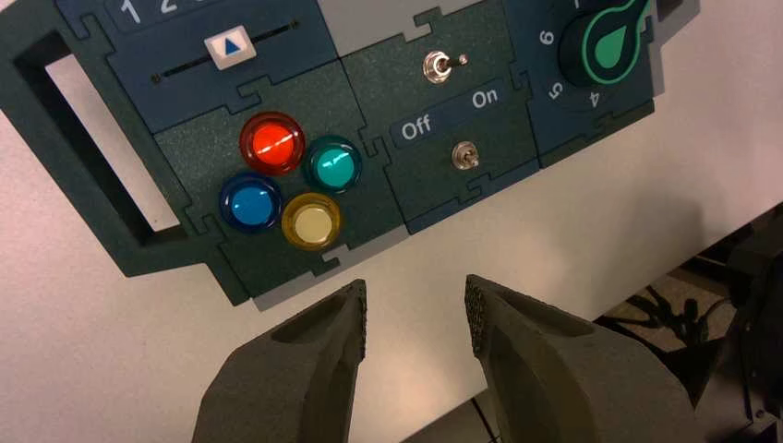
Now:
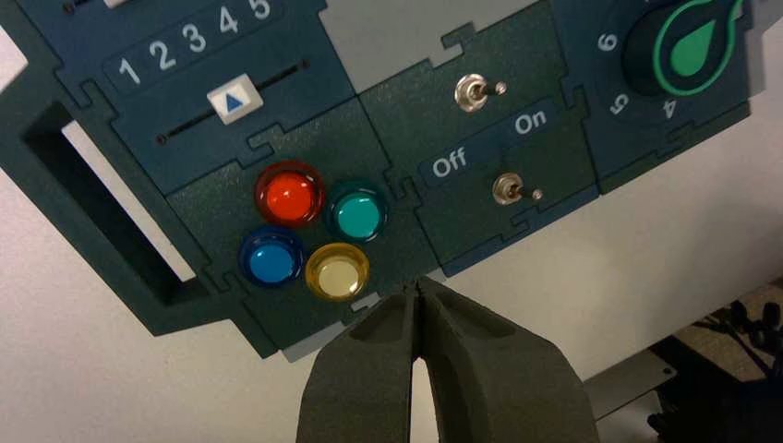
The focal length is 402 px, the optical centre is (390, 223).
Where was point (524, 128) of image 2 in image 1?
[479, 103]
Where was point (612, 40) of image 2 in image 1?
[550, 36]
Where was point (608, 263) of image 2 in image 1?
[545, 248]
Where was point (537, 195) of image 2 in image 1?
[489, 163]
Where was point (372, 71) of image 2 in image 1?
[354, 38]
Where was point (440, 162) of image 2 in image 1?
[408, 126]
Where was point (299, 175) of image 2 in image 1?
[283, 126]
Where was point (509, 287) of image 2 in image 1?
[459, 266]
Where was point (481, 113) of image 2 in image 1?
[444, 85]
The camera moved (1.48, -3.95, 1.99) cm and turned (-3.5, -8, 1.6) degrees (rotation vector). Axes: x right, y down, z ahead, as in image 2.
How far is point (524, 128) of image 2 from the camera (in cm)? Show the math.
Same point in image 1: (479, 103)
Lens distortion: small
With the camera's turn undone = (479, 103) rotated by (3.5, 8, -1.6) degrees = (539, 67)
Parallax in y = 67 - 128 = -61 px
Pixels from centre = 67 - 223 = -156 px
Depth = (focal length × move down - pixels from centre × move ahead) / parallax = (402 × (-3.95) - (-156) × 1.99) / (-61) = (-1587.9 - (-310.44)) / (-61) = -1277.46 / (-61) = 20.9 cm
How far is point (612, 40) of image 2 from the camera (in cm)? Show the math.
Same point in image 1: (550, 36)
Lens distortion: small
With the camera's turn undone = (550, 36) rotated by (3.5, 8, -1.6) degrees = (620, -15)
Parallax in y = -15 - 40 = -55 px
Pixels from centre = -15 - 223 = -238 px
Depth = (focal length × move down - pixels from centre × move ahead) / parallax = (402 × (-3.95) - (-238) × 1.99) / (-55) = (-1587.9 - (-473.62)) / (-55) = -1114.28 / (-55) = 20.3 cm
